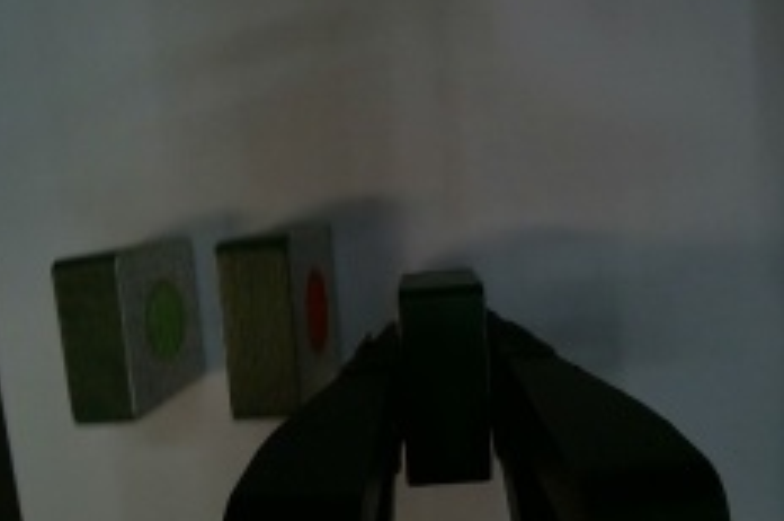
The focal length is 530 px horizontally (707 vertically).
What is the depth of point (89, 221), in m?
0.185
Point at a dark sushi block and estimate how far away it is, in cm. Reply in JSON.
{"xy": [441, 363], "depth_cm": 10.4}
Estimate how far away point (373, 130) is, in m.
0.167
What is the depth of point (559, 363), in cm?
10.8
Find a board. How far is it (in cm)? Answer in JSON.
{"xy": [589, 93], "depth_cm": 15.7}
